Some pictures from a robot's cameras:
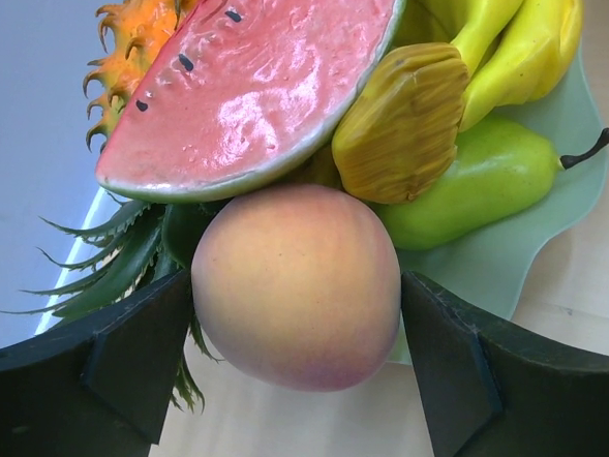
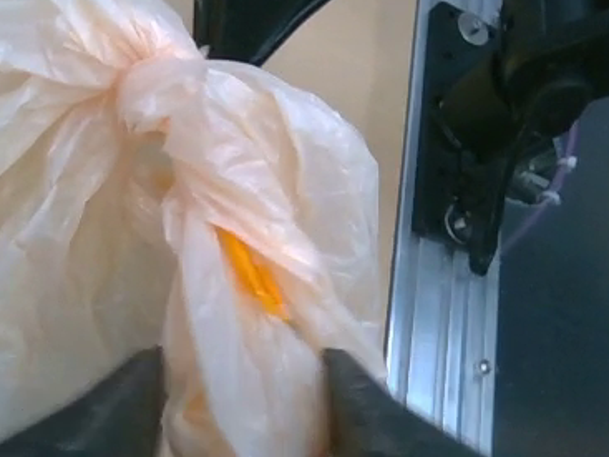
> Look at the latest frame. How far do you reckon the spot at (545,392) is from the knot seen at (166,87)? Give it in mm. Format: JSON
{"answer_mm": 405}
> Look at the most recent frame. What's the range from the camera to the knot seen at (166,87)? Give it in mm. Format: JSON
{"answer_mm": 148}
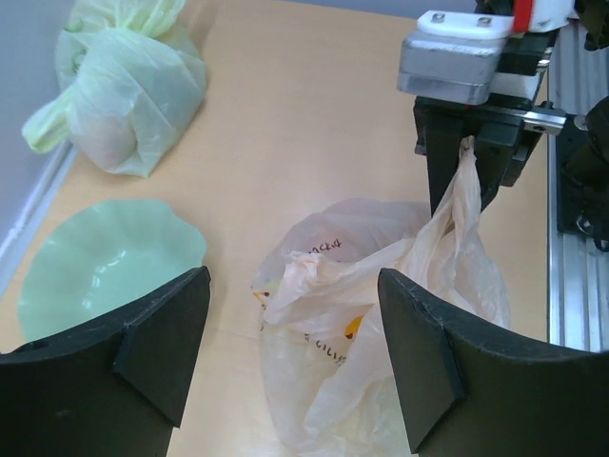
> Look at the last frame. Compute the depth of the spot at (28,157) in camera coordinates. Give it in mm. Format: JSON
{"answer_mm": 531}
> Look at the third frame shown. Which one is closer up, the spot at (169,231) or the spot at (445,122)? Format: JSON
{"answer": "spot at (445,122)"}
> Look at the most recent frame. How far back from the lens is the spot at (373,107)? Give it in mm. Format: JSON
{"answer_mm": 590}
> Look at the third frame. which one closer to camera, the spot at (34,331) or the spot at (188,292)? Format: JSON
{"answer": "spot at (188,292)"}
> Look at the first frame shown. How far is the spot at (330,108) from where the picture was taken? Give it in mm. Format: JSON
{"answer_mm": 118}
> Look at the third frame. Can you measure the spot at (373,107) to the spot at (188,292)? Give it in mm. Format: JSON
{"answer_mm": 533}
